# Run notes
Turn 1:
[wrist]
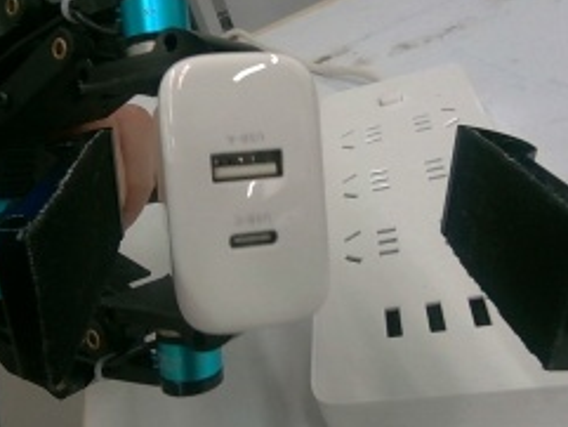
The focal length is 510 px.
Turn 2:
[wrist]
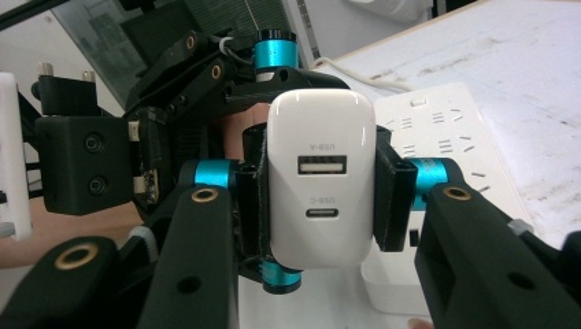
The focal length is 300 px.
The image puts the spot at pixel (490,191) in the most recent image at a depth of 17.3cm.
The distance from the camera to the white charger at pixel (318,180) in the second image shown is 9.1cm.
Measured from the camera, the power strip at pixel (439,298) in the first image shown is 18.4cm away.
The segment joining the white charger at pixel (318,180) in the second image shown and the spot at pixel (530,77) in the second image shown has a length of 32.9cm.
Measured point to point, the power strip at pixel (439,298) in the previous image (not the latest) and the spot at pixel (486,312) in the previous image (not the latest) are 1.6cm apart.
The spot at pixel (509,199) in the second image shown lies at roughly 16.5cm from the camera.
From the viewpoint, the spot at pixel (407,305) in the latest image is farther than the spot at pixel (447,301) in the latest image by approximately 8.9cm.
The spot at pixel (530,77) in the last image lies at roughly 30.1cm from the camera.
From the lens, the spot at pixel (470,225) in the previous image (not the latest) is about 10.4cm away.
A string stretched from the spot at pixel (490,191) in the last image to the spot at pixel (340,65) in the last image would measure 40.4cm.
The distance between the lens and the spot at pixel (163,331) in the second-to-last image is 11.3cm.
